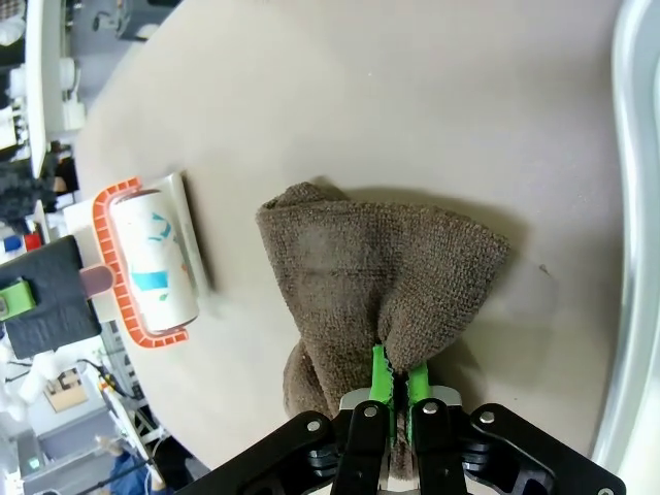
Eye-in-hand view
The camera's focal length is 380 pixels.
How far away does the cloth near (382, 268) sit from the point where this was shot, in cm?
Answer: About 14.6 centimetres
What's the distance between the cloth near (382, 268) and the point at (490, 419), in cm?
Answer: About 7.3 centimetres
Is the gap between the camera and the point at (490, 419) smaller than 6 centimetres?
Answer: No
